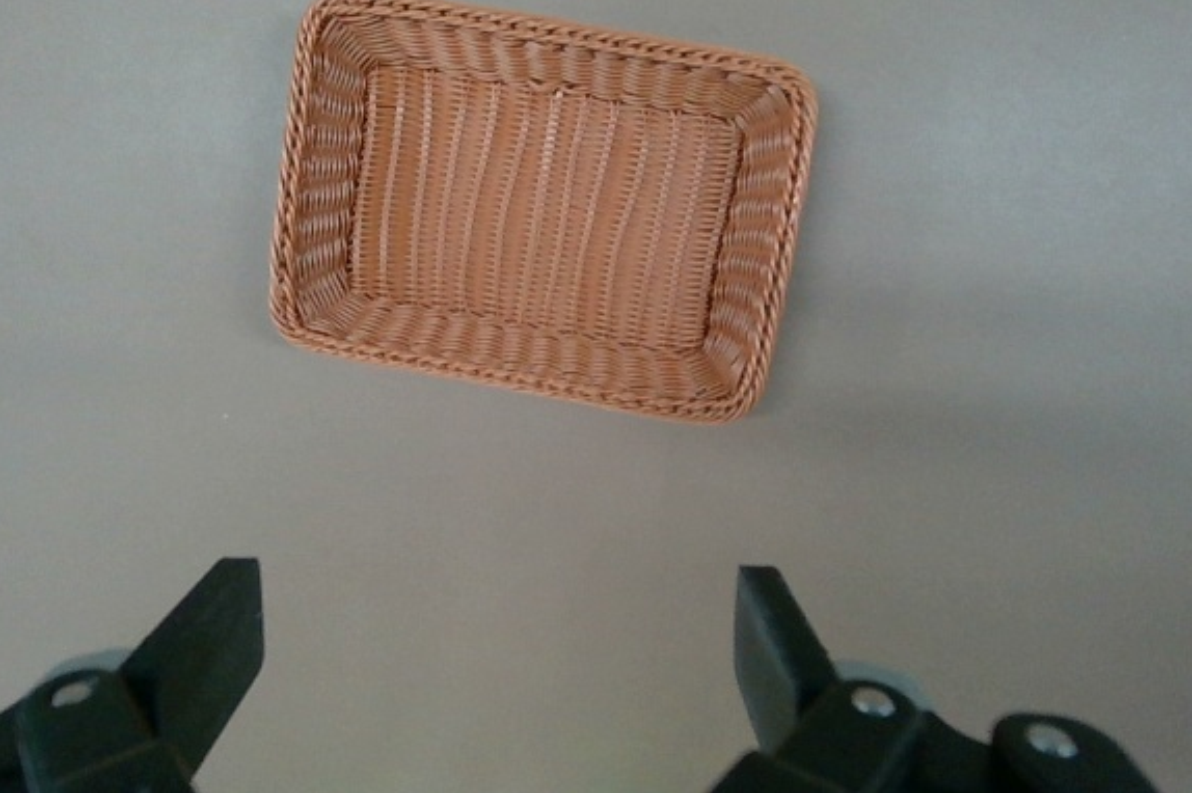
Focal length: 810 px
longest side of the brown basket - 34.4 centimeters
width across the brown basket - 24.2 centimeters
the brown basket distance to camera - 59.1 centimeters
